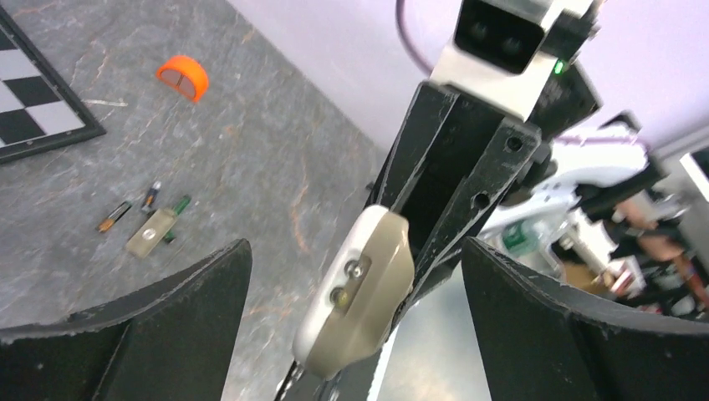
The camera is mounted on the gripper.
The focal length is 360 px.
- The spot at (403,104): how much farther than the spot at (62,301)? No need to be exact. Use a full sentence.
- How much farther the spot at (403,104) is than the spot at (62,301) from the camera: 42 cm.
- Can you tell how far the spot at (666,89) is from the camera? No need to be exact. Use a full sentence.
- Seen from the camera, the spot at (666,89) lies at a depth of 61 cm.
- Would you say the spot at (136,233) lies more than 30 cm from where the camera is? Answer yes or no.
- Yes.
